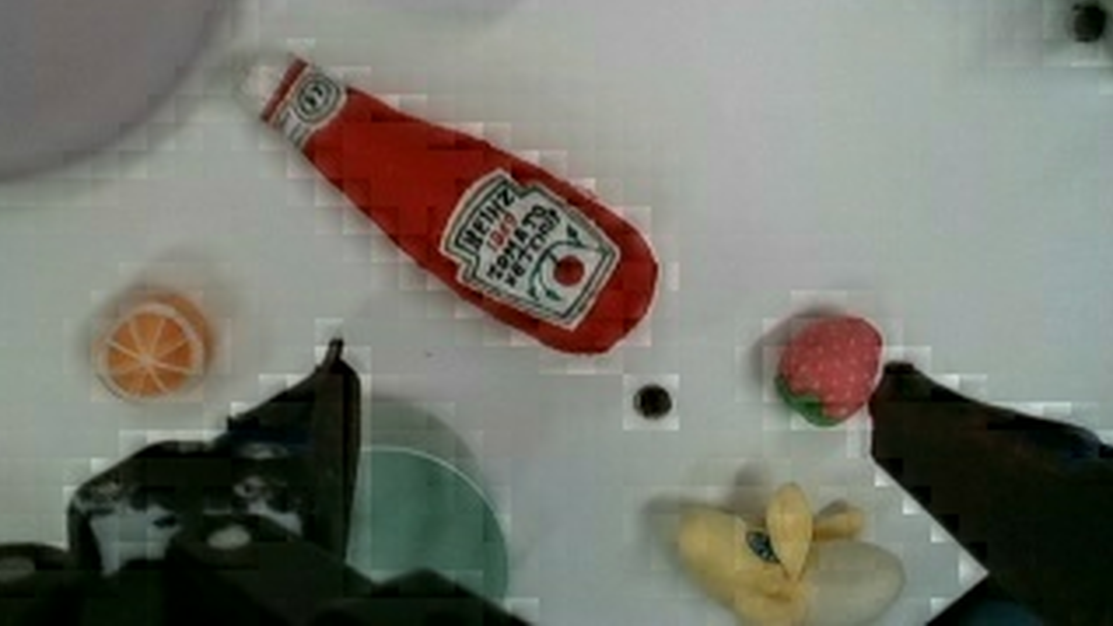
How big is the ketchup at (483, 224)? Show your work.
True span ≈ 20.6 cm
Endpoints: (250, 95), (645, 314)
Span in the image = √((645 - 250)² + (314 - 95)²) = 452 px
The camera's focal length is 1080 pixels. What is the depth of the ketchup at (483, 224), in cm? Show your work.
Distance = focal length × true span / span in the image = 1080 × 20.6 / 452 = 49.2 cm
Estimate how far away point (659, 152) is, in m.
0.52
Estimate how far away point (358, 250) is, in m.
0.53
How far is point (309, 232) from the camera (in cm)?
52.9
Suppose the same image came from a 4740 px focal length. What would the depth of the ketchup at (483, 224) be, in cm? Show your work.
Distance = focal length × true span / span in the image = 4740 × 20.6 / 452 = 216.0 cm
